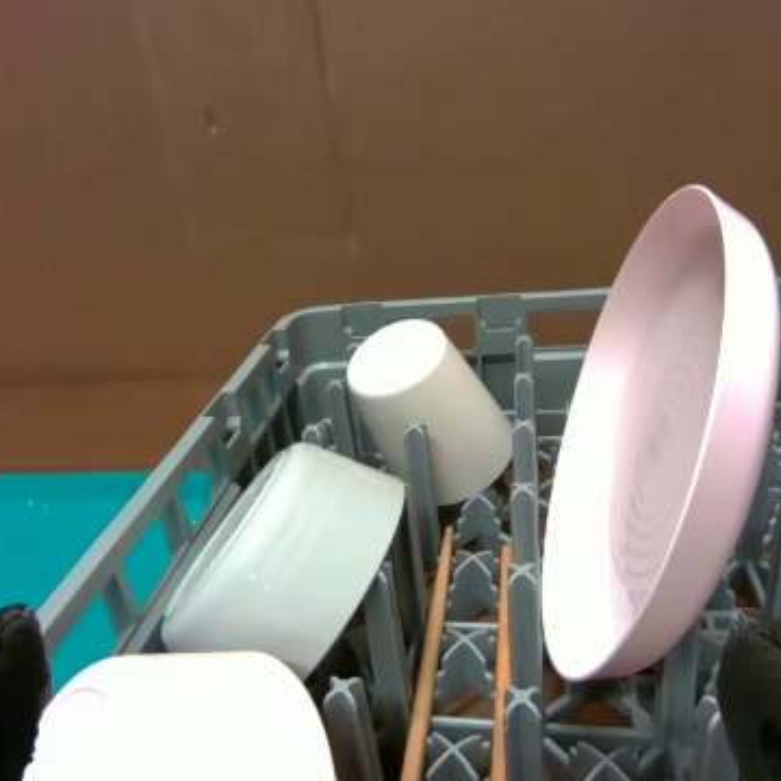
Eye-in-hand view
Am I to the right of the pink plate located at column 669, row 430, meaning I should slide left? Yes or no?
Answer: No
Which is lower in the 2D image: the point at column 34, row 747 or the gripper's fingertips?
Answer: The point at column 34, row 747
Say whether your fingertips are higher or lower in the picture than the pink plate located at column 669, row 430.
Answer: Lower
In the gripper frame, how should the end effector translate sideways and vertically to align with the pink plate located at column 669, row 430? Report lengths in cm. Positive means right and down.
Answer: [11.3, 5.9]
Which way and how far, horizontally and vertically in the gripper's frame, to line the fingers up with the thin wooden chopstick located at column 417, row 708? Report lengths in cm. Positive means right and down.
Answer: [1.4, 15.8]
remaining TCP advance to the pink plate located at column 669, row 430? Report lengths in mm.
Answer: 174
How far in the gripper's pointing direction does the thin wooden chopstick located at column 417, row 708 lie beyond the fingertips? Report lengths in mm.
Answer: 127
